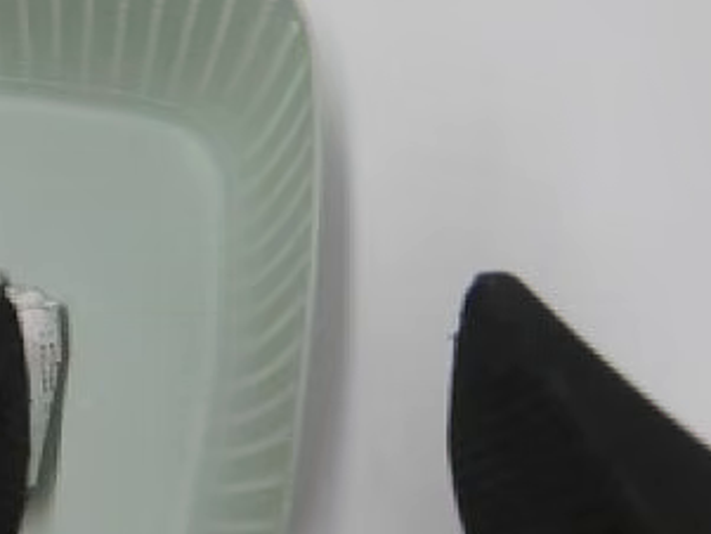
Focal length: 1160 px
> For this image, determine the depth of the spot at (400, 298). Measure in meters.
0.390 meters, roughly.
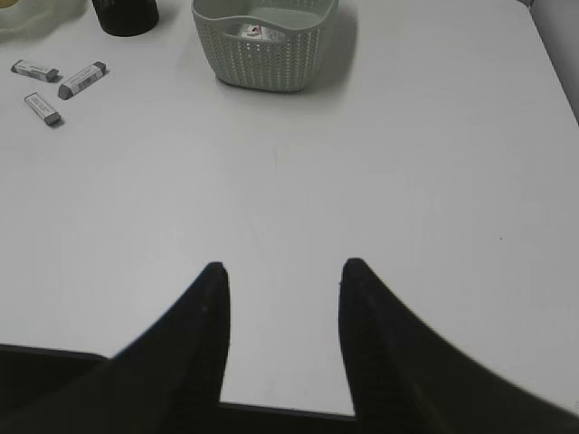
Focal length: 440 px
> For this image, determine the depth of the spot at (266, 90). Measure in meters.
0.515 meters, roughly.
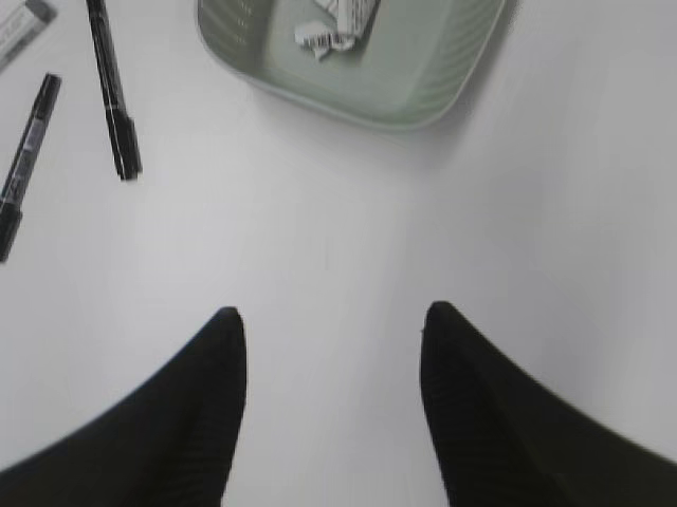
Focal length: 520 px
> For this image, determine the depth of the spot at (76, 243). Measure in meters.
0.356 meters, roughly.
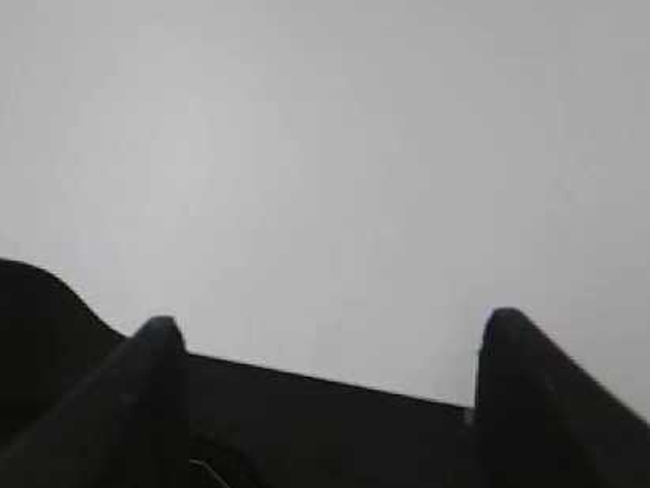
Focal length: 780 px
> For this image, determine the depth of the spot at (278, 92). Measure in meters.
0.354 meters, roughly.
